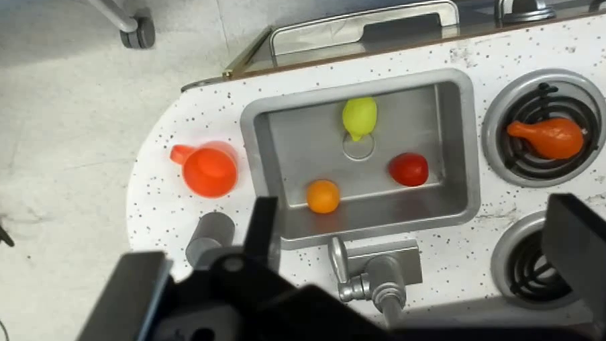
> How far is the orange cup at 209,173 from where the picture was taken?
50.2 cm.
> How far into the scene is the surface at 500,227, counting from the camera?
It's roughly 56.2 cm from the lens.
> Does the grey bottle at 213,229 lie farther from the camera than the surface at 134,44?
No
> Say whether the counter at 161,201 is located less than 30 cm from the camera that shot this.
No
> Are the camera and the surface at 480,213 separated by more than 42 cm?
Yes
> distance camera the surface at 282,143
Its depth is about 60.1 cm.
